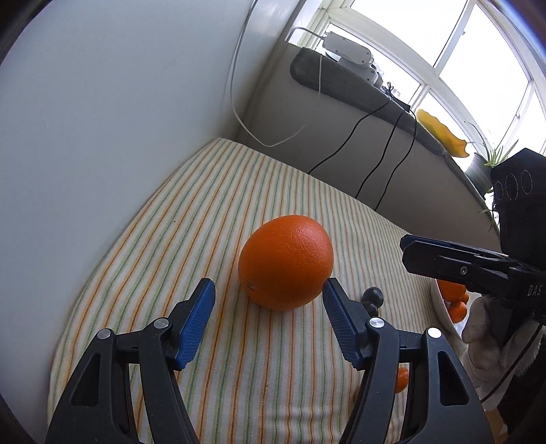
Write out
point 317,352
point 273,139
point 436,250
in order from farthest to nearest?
1. point 273,139
2. point 317,352
3. point 436,250

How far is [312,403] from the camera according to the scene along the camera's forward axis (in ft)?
0.352

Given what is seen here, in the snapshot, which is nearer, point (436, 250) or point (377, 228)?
point (436, 250)

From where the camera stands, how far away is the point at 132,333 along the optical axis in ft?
0.225

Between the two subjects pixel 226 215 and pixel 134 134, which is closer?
pixel 134 134

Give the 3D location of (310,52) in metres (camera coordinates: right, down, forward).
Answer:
(0.084, -0.356, 0.311)

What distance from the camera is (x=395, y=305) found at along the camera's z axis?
209 millimetres

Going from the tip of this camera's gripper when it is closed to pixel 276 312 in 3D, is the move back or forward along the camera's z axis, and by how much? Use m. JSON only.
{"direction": "forward", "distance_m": 0.022}

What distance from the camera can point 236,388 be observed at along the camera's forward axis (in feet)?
0.334

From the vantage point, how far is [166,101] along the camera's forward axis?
122mm

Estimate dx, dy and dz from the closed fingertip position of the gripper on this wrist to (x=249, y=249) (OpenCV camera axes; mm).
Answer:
(-12, -20, 2)

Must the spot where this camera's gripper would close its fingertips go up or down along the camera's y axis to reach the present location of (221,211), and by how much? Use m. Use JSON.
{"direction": "up", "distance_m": 0.050}

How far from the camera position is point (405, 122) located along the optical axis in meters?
0.354

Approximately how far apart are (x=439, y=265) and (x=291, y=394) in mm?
126

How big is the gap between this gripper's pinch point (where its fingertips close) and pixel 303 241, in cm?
3.4

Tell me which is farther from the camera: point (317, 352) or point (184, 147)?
point (184, 147)

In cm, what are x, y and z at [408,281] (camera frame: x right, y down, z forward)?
(20.5, 8.1, 25.0)

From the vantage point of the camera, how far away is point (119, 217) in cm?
13.2

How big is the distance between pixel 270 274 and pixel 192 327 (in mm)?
56

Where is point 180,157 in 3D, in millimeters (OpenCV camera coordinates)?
(-98, -76, 209)

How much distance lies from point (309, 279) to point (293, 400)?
8.9 cm

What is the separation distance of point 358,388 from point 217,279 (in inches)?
5.95

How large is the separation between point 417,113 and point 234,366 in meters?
0.738

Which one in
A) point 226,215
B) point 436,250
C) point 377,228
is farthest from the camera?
point 377,228

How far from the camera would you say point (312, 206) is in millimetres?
266

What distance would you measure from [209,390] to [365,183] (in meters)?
0.509

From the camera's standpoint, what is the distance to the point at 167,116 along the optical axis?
0.136 metres
